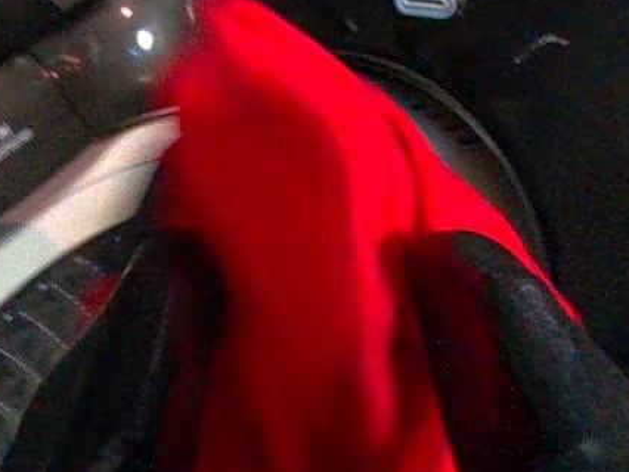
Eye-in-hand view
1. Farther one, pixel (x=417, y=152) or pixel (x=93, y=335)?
That's pixel (x=417, y=152).
